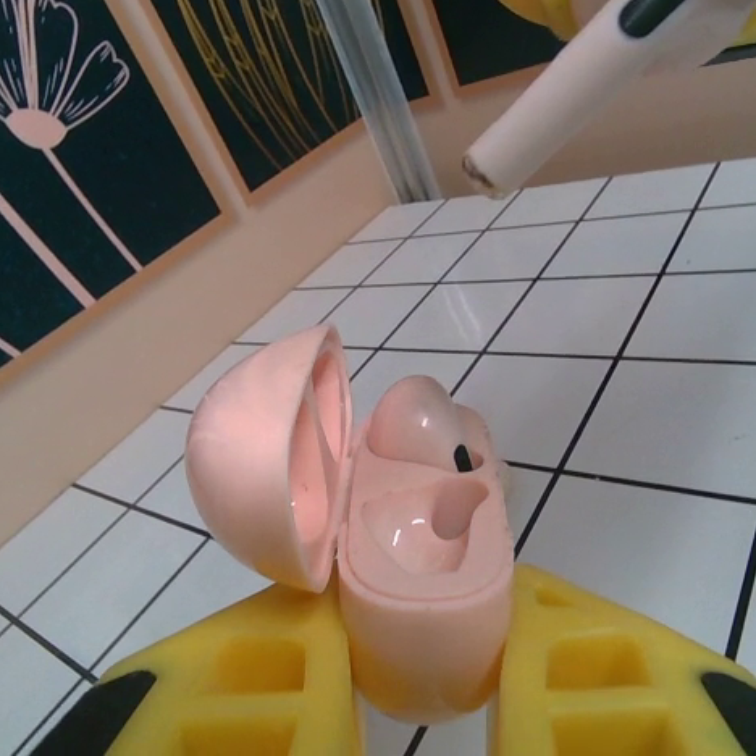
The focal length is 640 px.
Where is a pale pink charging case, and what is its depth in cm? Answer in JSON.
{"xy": [407, 638], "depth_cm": 6.6}
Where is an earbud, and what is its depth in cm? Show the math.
Pixel: (415, 420)
Opposite edges: (373, 411), (465, 428)
Span in the image = √((465 - 373)² + (428 - 411)²) = 94 px
True span ≈ 1.3 cm
Depth = focal length × true span / span in the image = 640 × 1.3 / 94 = 8.9 cm
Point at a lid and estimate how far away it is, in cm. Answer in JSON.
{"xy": [268, 461], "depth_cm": 6.7}
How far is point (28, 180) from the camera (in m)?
0.50
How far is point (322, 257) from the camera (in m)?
0.74
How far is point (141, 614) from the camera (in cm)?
37.3
